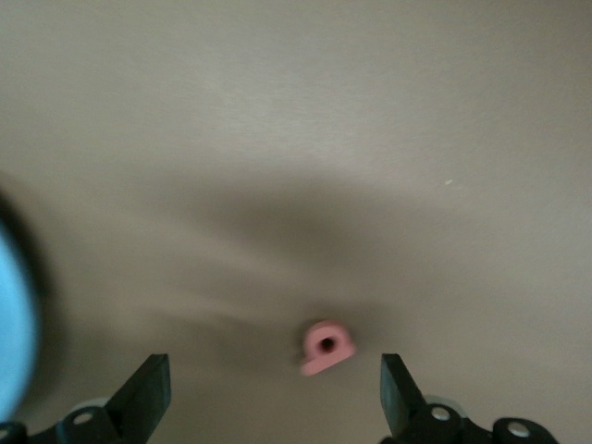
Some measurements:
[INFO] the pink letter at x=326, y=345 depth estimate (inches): 8.6
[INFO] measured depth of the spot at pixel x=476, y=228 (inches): 8.1
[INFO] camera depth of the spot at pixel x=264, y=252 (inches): 8.2
